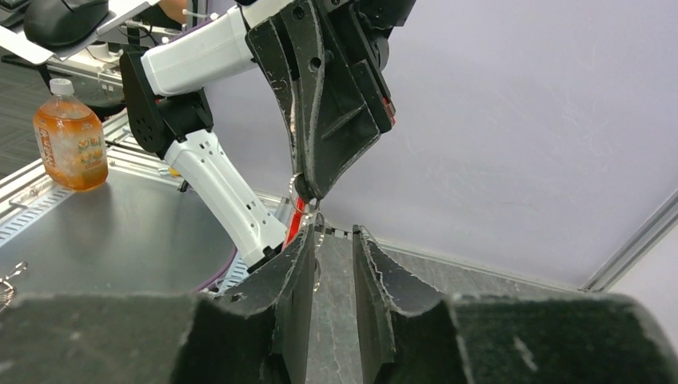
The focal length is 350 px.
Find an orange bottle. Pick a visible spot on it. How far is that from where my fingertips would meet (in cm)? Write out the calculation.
Where the fingertips would meet: pixel (333, 232), depth ≈ 15.0 cm
Orange bottle: pixel (66, 124), depth ≈ 58.1 cm
Ahead = object depth - fingertip depth = 58.1 - 15.0 = 43.1 cm
Right of the fingertips ≈ -45.7 cm
Down from the fingertips ≈ -13.3 cm
Distance = √(ahead² + right² + down²) = √(43.1² + (-45.7)² + (-13.3)²) = 64.2 cm
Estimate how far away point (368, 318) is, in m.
0.079
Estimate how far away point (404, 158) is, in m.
0.727
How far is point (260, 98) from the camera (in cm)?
68.5
